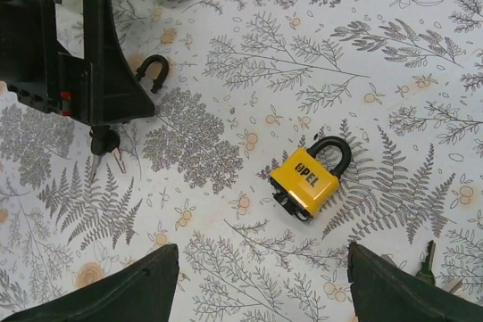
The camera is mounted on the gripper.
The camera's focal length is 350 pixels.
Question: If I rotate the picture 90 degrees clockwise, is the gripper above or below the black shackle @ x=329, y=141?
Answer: above

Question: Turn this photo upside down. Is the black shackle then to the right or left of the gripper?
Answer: left

